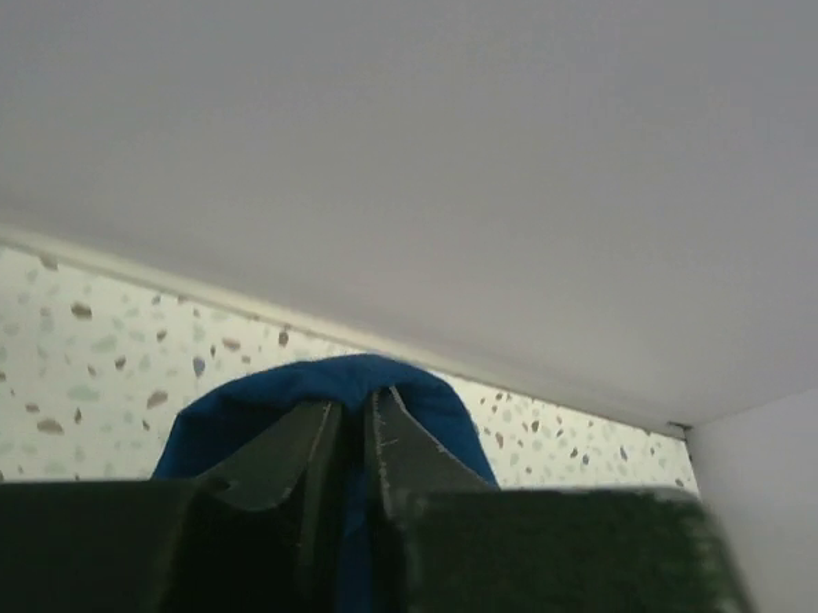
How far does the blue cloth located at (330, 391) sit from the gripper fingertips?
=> 1.2in, roughly.
